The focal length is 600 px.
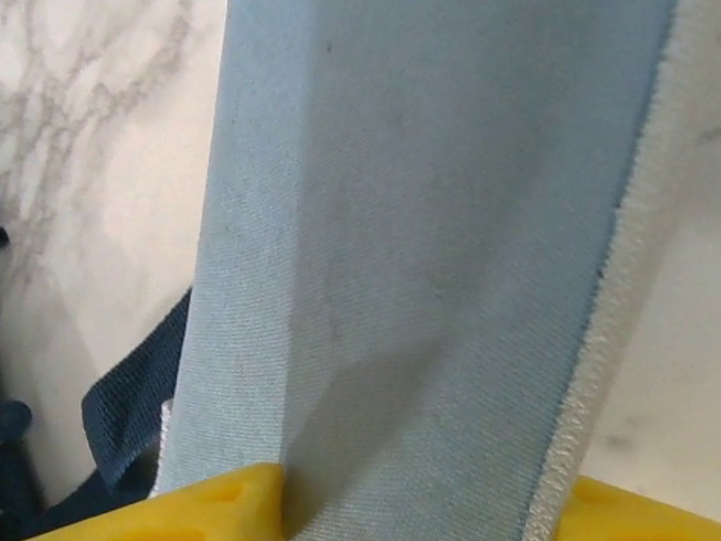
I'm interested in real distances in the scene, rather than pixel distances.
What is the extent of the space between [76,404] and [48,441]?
3.0 centimetres

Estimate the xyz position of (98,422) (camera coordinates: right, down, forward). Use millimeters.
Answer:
(-69, 40, 163)

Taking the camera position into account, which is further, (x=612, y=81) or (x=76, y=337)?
(x=76, y=337)

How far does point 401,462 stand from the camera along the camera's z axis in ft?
0.28

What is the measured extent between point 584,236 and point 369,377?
38mm

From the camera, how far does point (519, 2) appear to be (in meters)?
0.08

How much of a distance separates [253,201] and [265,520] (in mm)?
58

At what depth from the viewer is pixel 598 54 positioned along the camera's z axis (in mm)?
70

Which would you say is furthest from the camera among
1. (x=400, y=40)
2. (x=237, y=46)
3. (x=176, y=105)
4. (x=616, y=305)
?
(x=176, y=105)

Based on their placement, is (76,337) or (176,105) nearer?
(176,105)

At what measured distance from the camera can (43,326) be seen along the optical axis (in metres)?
0.23

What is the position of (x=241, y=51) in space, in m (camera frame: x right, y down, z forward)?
(-0.024, -0.044, 0.121)

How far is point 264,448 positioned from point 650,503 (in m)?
0.06

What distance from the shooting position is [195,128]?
16.2 cm

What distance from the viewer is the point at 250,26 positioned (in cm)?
12.0

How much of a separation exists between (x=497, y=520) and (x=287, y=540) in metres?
0.04

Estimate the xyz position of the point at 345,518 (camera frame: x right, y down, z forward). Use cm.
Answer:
(-0.2, 3.7, 9.0)

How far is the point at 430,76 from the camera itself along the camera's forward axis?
86mm

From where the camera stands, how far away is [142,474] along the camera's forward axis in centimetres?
17.2

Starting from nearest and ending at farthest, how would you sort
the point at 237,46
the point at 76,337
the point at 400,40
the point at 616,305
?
the point at 616,305, the point at 400,40, the point at 237,46, the point at 76,337

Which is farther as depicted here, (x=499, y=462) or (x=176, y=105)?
(x=176, y=105)

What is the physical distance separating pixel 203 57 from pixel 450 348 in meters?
0.11

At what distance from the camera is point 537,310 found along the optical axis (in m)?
0.07
